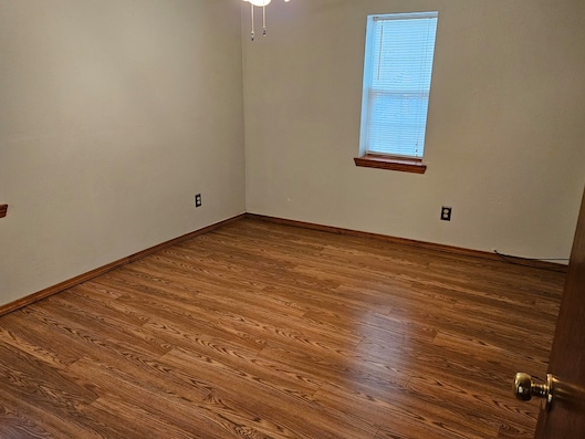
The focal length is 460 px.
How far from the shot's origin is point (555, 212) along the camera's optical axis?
345 centimetres

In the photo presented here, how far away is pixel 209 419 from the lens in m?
1.92

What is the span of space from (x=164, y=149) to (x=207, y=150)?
508 millimetres

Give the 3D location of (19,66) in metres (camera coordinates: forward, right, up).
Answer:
(2.64, -1.58, 0.88)

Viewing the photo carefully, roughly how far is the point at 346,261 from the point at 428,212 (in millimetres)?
848

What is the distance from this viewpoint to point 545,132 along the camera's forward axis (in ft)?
11.0

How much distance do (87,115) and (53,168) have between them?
438 millimetres

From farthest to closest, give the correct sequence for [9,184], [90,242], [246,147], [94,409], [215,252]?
1. [246,147]
2. [215,252]
3. [90,242]
4. [9,184]
5. [94,409]

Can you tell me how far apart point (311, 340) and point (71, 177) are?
1918mm

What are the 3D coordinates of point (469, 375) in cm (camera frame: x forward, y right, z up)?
(225, 87, -77)

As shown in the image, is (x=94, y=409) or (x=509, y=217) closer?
(x=94, y=409)

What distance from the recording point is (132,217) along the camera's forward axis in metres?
3.54

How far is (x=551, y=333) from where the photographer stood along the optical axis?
2634 millimetres

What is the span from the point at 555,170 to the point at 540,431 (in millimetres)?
2929

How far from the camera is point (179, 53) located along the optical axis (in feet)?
12.1

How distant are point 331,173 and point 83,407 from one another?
289 cm

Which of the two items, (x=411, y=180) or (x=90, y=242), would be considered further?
(x=411, y=180)

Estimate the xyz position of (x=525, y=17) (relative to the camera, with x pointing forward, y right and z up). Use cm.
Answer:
(321, 161, 140)

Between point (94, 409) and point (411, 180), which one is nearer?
point (94, 409)

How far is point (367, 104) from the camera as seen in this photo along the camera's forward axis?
3.97 metres

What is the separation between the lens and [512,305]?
296 centimetres

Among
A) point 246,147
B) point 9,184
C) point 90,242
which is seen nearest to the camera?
point 9,184

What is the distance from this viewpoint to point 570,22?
3097 millimetres
